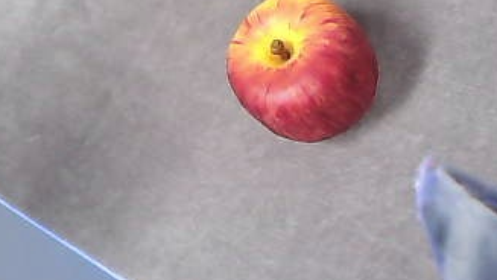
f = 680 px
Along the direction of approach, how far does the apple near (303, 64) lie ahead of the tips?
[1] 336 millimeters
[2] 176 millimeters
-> 2
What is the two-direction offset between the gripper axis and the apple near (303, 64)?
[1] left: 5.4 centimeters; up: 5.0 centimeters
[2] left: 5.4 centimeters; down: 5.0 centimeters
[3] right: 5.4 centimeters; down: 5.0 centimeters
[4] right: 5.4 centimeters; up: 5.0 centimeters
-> 3
